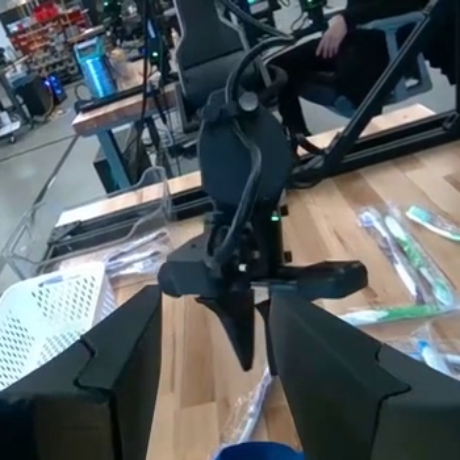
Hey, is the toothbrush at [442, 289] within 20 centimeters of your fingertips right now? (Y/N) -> N
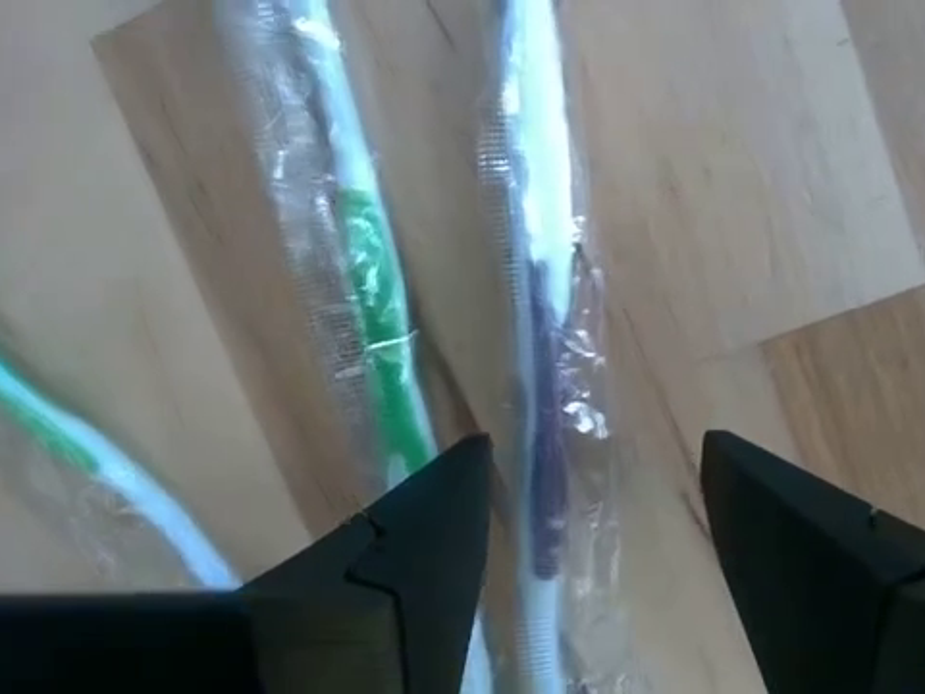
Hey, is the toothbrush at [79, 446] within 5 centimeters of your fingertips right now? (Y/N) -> N
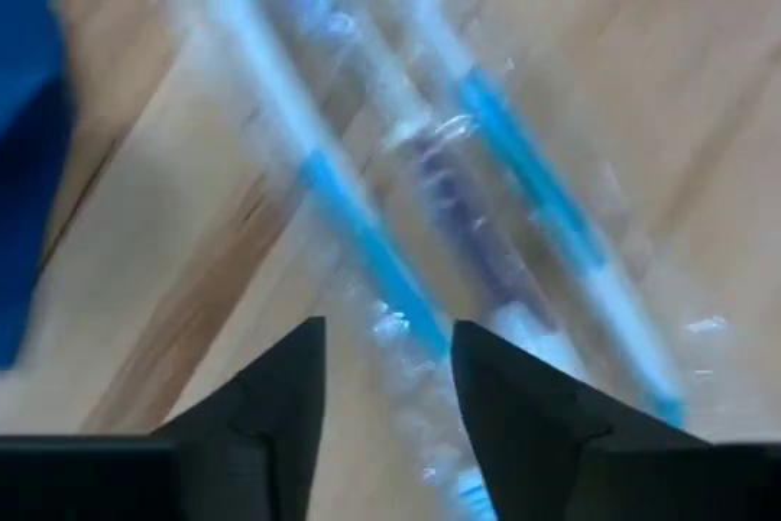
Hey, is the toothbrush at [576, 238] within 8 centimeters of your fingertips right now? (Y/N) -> Y
